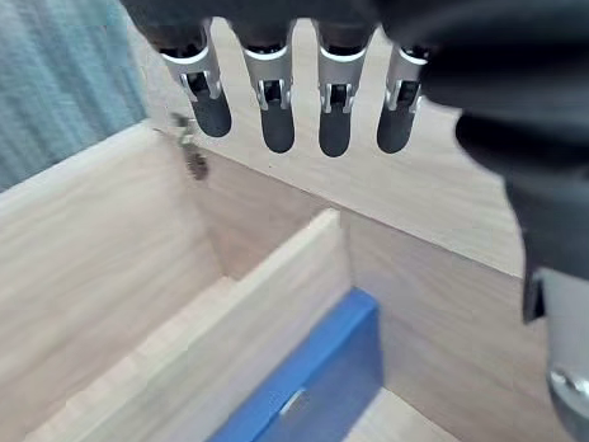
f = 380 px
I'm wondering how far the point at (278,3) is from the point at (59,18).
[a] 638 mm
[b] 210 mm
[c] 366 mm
[a] 638 mm
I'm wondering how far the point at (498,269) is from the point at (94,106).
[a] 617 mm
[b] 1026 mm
[a] 617 mm
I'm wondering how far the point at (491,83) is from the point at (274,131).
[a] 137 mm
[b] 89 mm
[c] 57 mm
[a] 137 mm
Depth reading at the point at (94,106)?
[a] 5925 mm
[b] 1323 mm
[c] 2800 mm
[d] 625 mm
[d] 625 mm
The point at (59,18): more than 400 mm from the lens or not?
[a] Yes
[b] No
[a] Yes
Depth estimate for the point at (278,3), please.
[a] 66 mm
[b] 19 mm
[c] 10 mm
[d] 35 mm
[a] 66 mm
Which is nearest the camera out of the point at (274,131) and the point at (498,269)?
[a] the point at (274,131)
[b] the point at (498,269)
[a] the point at (274,131)
